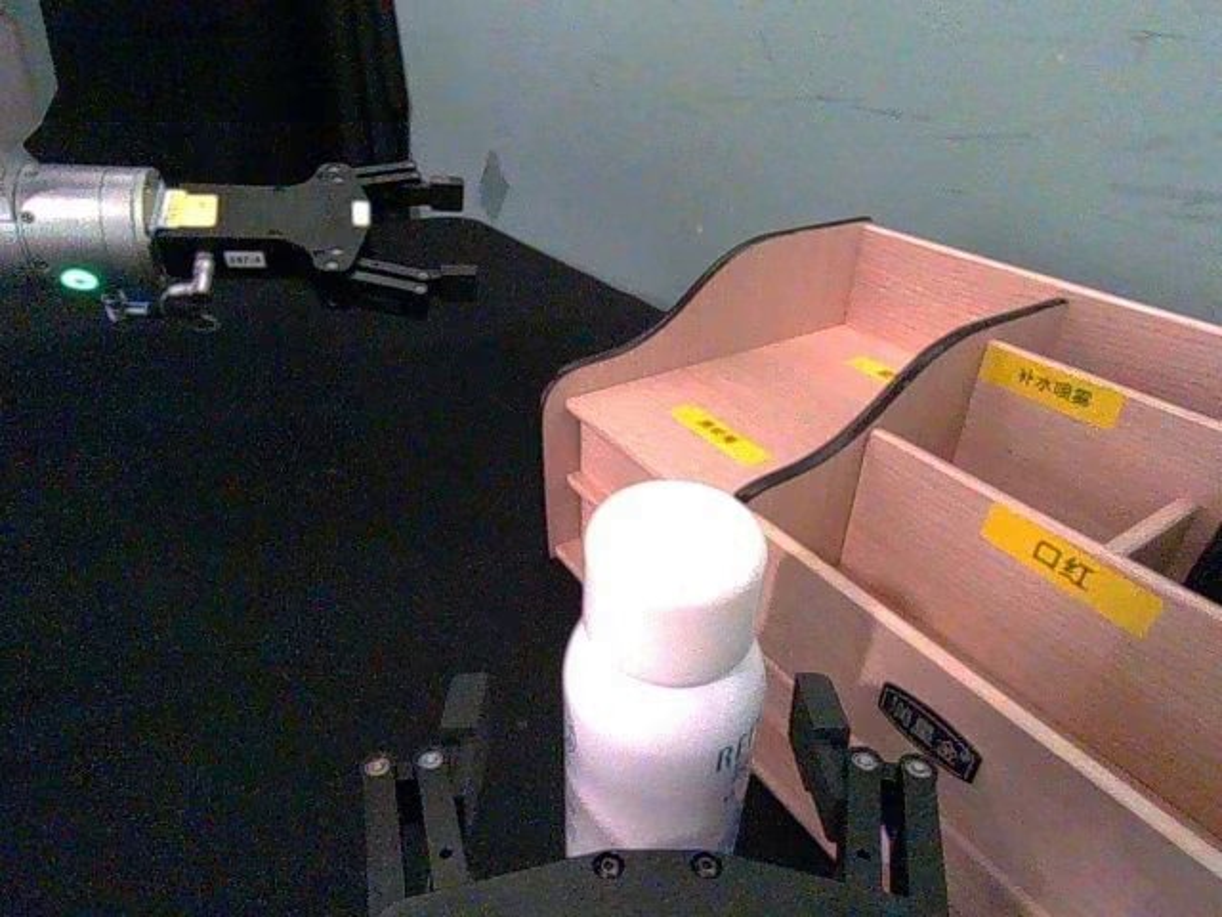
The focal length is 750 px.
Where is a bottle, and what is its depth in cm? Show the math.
Position in the image: (663, 660)
Edges: (564, 667), (764, 670)
Size in the image = √((764 − 564)² + (670 − 667)²) = 200 px
Physical size ≈ 4.1 cm
Distance = focal length × physical size ÷ size in the image = 750 × 4.1 ÷ 200 = 15.4 cm
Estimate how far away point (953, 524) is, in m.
0.241
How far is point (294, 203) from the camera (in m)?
0.374
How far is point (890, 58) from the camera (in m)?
0.416
